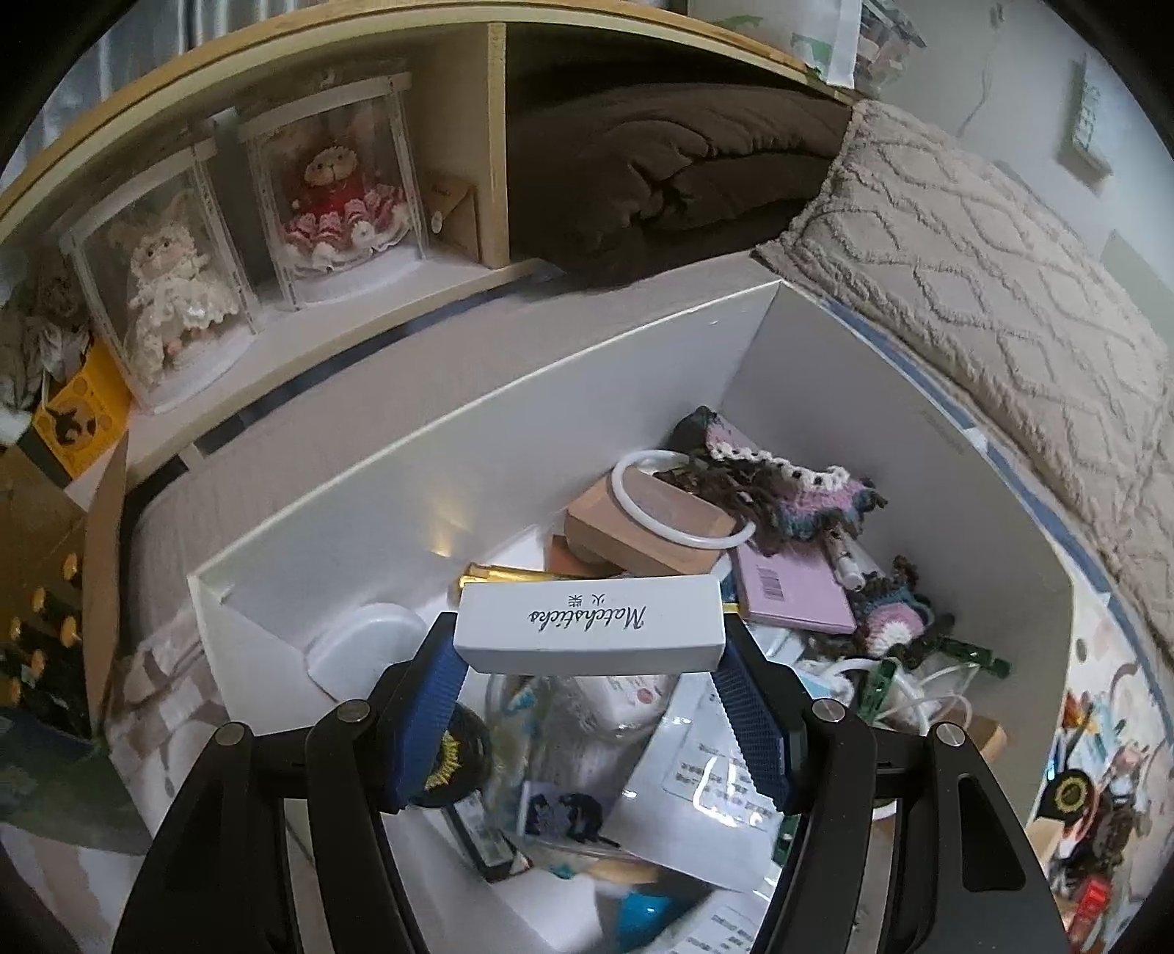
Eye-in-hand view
Before the grasp: does the white box at (637,624) fit within a 2.2 inches grip aperture?
[1] Yes
[2] No
-> 1
what depth is the pink booklet at
[1] 4.0 inches
[2] 1.9 inches
[3] 8.4 inches
-> 3
In three-dimensional space, how far apart are the white box at (637,624) and the pink booklet at (792,588)?
[1] 5.8 inches
[2] 1.9 inches
[3] 3.3 inches
[4] 10.1 inches
-> 1
